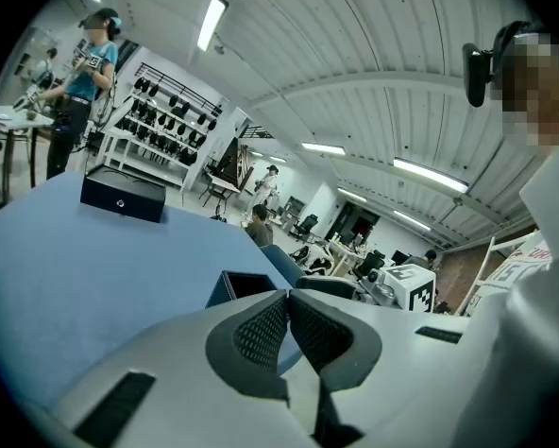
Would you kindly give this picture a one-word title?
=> Workshop
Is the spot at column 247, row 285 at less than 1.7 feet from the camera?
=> yes
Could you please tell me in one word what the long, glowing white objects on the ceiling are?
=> Lights
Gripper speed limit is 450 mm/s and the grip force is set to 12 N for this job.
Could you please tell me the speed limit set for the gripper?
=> The gripper speed limit is 450 mm/s.
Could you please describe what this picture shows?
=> A wide-angle view past dark gripper fingers shows a blue tabletop with a black box on it, in a large workshop-like room with several people in the background.
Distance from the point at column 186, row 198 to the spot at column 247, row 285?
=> approximately 10.9 feet
